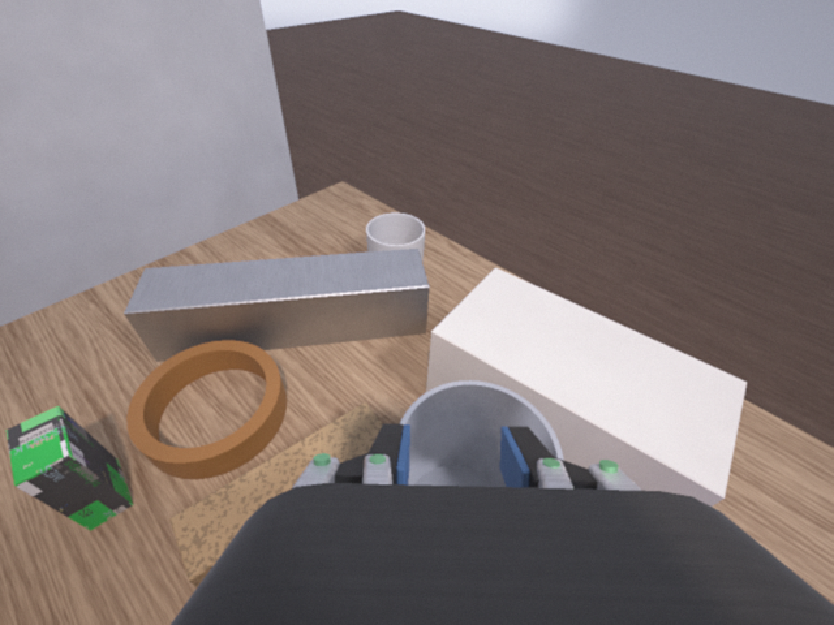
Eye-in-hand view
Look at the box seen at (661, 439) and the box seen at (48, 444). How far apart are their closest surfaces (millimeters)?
about 191 mm
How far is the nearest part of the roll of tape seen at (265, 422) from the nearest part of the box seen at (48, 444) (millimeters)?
about 15 mm
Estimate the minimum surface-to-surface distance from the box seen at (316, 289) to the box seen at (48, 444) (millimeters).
about 80 mm
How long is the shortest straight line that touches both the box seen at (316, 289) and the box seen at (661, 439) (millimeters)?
about 38 mm
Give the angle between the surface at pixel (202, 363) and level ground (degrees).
about 90 deg
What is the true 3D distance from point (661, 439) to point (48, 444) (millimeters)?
about 301 mm
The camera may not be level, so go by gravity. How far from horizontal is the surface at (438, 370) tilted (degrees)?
about 90 deg
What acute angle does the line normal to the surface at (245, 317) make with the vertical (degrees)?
about 90 deg
